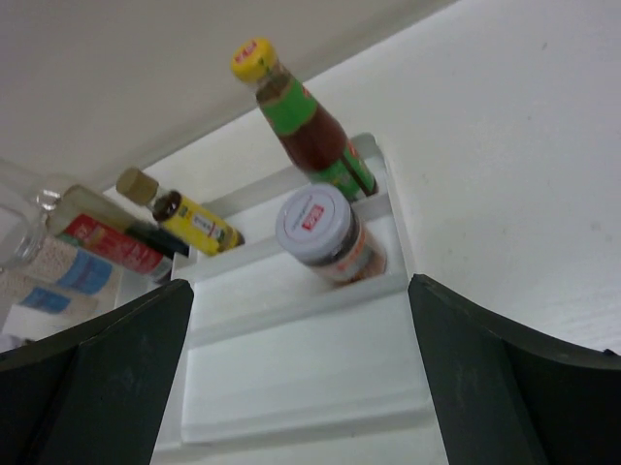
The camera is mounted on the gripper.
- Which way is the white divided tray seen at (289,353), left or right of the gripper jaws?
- left
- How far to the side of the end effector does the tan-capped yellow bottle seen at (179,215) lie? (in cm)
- left by 12.3 cm
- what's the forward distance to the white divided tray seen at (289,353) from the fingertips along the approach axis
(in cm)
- approx. 6.4 cm
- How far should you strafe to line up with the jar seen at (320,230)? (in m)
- right by 0.012 m
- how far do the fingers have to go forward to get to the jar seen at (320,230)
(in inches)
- approx. 4.0 in
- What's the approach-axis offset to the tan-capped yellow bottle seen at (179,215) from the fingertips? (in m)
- approx. 0.175 m
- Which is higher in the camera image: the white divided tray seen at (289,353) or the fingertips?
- the fingertips
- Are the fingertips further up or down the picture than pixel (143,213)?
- down
